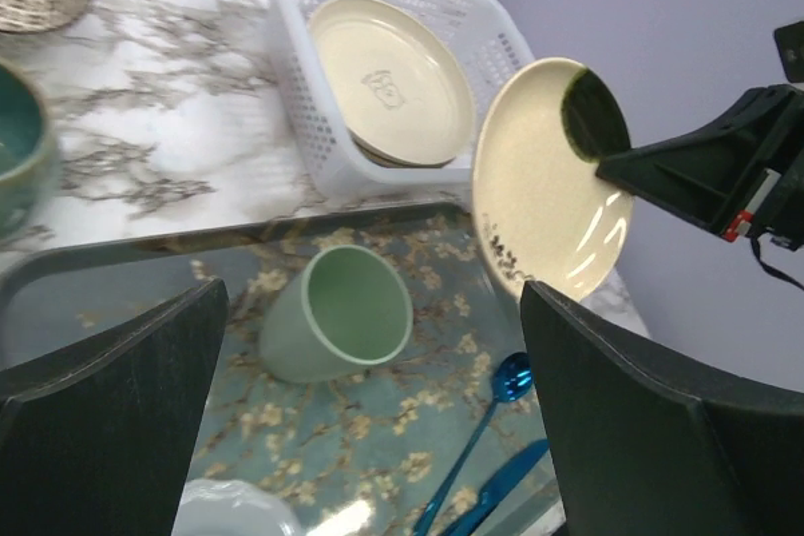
If y coordinates were measured upward from the bottom edge of the photo, which of the green cup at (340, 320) or the mug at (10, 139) would have the larger y?
the mug
A lid slides in horizontally and hides the mug only after hiding the green cup. From which side of the image does it enter: right or left?
right
If the green cup and the mug swapped places, which way would the green cup have to move across the image, right or left?
left
Measuring distance in pixels from the image's bottom edge, which of the green cup or the mug is closer?
the green cup
